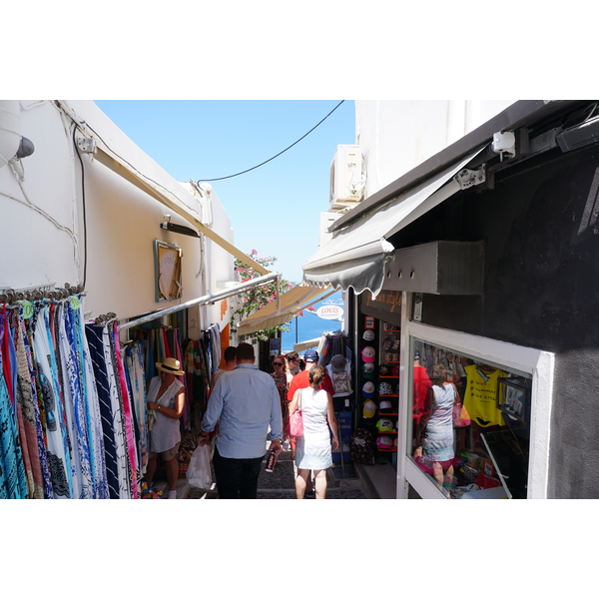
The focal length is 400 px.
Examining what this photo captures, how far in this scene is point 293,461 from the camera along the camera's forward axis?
21.9 feet

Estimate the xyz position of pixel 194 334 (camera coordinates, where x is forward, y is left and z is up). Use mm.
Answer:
(7891, 2068, -696)

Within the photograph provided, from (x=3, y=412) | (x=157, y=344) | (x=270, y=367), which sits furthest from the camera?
(x=270, y=367)

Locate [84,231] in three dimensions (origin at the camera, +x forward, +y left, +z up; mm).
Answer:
(3396, 1819, 578)

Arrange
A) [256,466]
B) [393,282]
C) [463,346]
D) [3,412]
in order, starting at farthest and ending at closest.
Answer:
[256,466] → [393,282] → [463,346] → [3,412]

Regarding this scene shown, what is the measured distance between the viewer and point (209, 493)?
5.56 m

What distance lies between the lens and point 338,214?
26.2 ft

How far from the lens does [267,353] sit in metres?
14.2

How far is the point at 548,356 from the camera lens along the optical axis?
84.0 inches

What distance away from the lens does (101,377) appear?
295 centimetres

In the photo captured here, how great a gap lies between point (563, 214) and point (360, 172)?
5109 millimetres

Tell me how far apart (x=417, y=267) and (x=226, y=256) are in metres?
10.4

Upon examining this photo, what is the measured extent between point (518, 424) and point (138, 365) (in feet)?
13.0

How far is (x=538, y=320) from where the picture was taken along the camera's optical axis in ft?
7.30

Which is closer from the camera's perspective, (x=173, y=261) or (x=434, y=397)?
(x=434, y=397)

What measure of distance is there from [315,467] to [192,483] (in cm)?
150

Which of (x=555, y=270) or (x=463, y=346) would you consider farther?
(x=463, y=346)

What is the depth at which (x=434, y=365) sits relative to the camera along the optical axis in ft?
12.3

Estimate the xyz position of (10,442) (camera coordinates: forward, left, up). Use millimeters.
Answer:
(1921, 1382, -685)

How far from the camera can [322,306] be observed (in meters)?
12.6

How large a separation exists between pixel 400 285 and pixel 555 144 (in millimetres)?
1622

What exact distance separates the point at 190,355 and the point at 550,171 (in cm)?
627

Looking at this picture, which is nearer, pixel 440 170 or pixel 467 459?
pixel 440 170
